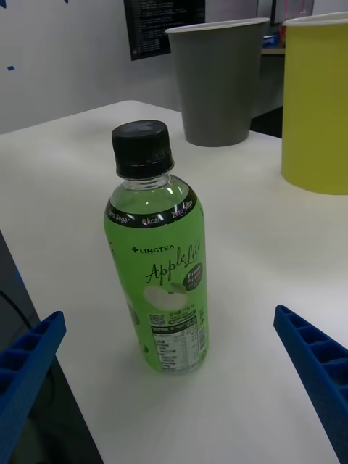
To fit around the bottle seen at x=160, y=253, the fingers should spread 6 cm.
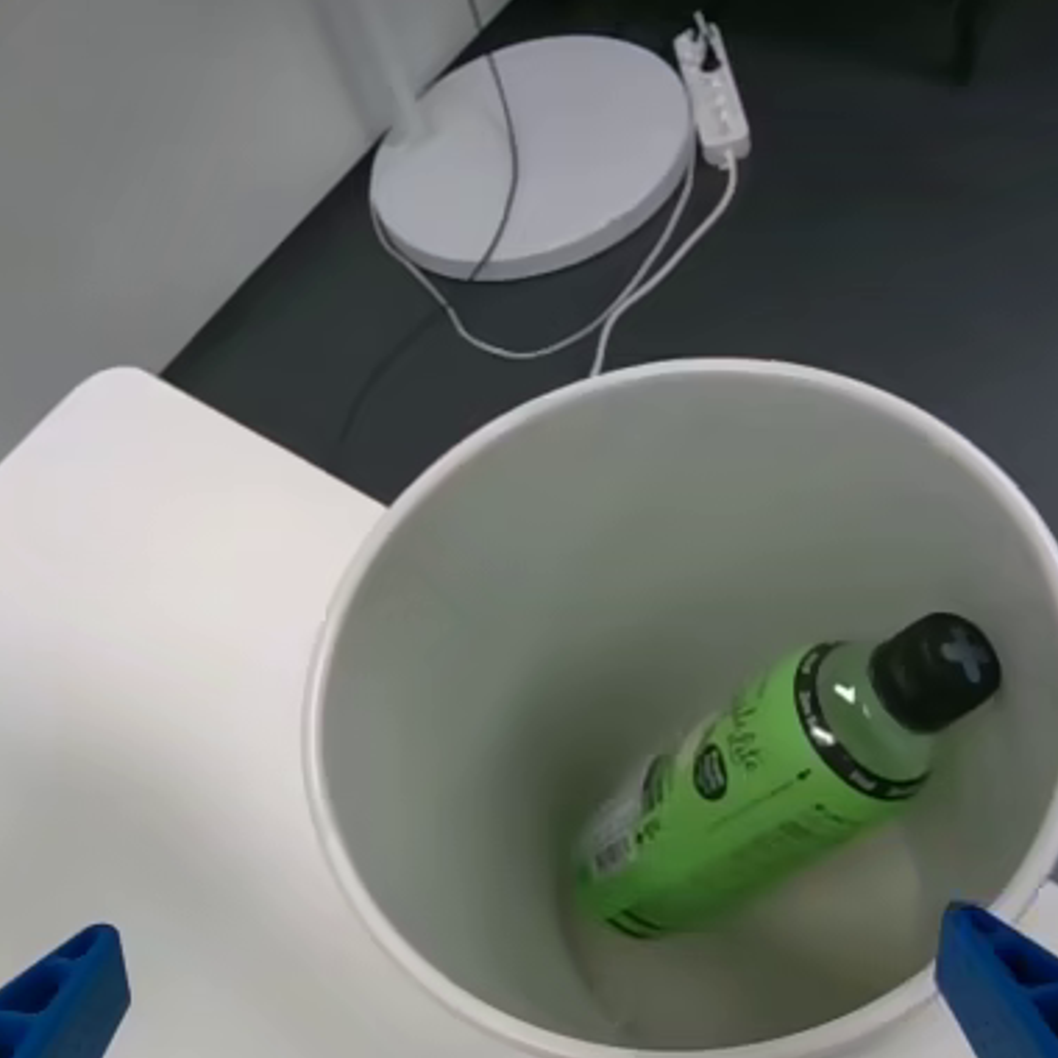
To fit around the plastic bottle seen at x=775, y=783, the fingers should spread 6 cm.
